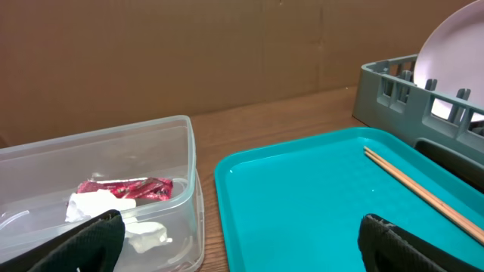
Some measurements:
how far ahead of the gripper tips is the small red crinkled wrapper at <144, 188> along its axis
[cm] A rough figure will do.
19 cm
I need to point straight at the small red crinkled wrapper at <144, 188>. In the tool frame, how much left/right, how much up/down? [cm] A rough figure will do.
left by 13 cm and down by 13 cm
